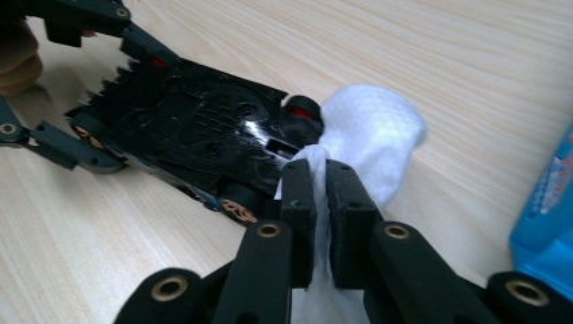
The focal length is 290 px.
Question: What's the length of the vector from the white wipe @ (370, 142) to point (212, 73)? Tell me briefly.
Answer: The Euclidean distance from the white wipe @ (370, 142) to point (212, 73) measures 99 mm.

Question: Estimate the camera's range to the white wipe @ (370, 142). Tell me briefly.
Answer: The depth of the white wipe @ (370, 142) is 97 mm.

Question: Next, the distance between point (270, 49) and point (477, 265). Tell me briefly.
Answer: The Euclidean distance from point (270, 49) to point (477, 265) measures 187 mm.

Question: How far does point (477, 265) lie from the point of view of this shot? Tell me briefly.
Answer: The distance from the camera to point (477, 265) is 125 mm.

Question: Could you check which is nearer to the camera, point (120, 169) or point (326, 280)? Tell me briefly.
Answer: Between point (120, 169) and point (326, 280), the lens is nearest to point (326, 280).

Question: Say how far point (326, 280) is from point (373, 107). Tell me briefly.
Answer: A string stretched from point (326, 280) to point (373, 107) would measure 57 mm.

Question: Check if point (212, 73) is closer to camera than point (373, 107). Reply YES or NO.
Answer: NO

